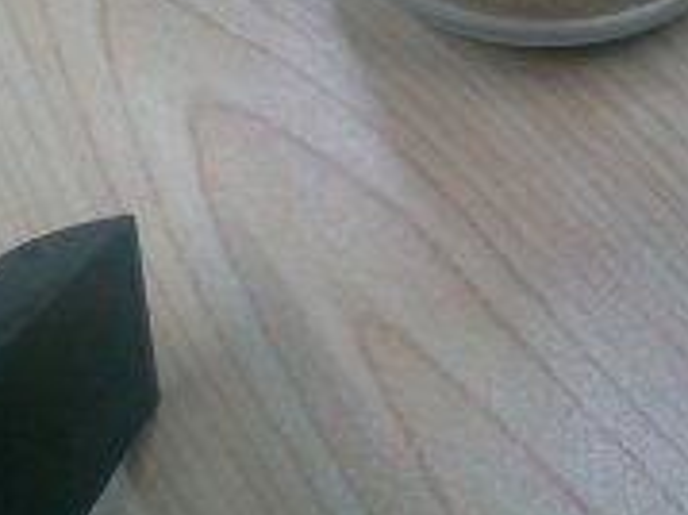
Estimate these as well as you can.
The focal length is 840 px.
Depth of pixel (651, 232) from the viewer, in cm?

12.0 cm.

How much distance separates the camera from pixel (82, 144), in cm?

14.2 cm.

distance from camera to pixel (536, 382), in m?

0.115 m.

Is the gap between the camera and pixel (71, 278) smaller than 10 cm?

Yep.

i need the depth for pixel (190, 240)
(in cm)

13.2 cm.

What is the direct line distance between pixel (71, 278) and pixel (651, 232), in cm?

8.1 cm.

